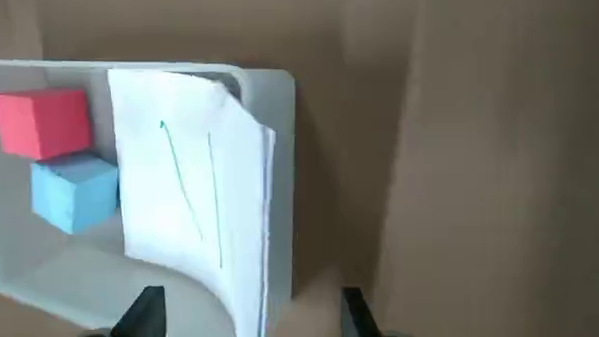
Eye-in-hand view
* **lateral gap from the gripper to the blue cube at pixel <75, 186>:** 0.189 m left
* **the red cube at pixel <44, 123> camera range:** 0.381 m
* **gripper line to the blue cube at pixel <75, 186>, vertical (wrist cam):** 0.008 m up
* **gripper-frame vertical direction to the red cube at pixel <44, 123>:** up
